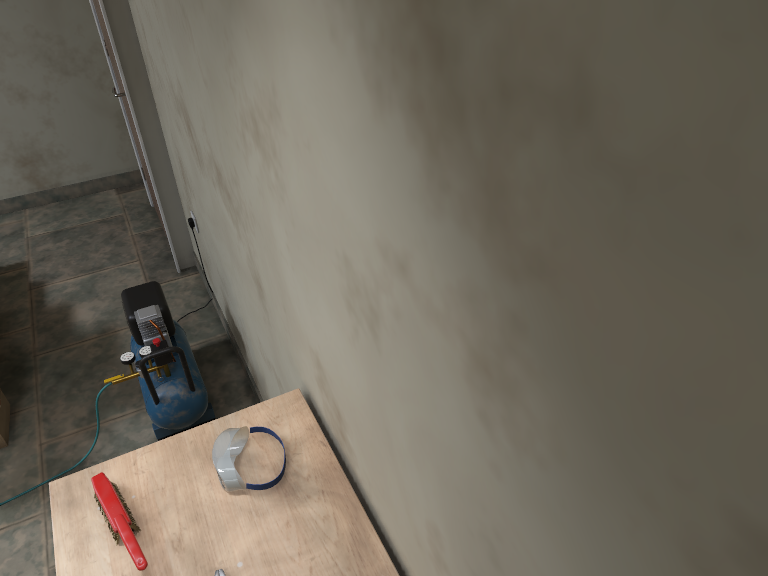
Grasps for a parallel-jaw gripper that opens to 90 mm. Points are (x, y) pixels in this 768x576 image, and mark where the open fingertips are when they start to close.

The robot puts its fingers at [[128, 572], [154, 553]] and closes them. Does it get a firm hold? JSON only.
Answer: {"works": false, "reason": "off_balance"}

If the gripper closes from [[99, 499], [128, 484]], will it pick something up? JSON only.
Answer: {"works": false, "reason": "off_balance"}

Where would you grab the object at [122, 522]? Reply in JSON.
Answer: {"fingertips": [[109, 533], [135, 517]]}

